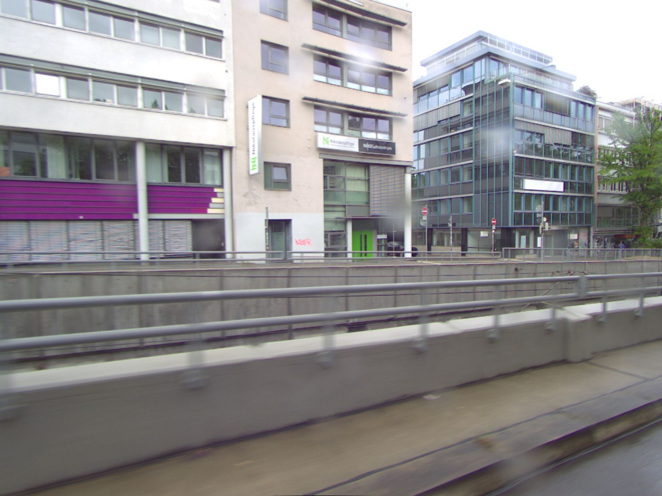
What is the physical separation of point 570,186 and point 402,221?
23.3 m

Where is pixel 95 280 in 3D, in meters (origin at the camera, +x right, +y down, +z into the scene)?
(-5.40, 0.72, 9.23)

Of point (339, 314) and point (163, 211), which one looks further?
point (163, 211)

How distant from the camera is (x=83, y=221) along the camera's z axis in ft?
64.3

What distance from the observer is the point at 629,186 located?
1589 inches

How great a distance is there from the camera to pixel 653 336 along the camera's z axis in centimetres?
595

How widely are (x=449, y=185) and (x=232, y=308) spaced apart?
116 ft

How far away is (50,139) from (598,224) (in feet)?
167

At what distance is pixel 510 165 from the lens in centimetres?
3657

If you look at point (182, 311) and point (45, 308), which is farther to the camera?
point (182, 311)

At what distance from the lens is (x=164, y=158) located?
21.8 m

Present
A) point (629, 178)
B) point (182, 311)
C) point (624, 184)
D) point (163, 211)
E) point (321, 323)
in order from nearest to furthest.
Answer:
point (182, 311) → point (321, 323) → point (163, 211) → point (624, 184) → point (629, 178)

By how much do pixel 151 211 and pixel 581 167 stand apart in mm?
42563

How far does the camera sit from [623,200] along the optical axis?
48703 mm

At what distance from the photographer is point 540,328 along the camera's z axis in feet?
15.3

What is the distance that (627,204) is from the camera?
160ft

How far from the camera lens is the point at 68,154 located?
63.9 ft

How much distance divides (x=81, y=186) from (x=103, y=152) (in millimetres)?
5556

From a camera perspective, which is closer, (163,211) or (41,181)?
(41,181)

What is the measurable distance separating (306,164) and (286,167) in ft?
4.43

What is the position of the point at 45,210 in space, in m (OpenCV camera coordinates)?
(-13.23, -1.69, 18.63)

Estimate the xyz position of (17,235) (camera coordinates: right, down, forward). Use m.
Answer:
(-14.25, -0.53, 18.25)

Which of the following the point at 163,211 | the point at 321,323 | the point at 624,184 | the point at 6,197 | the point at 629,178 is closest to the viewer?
the point at 321,323
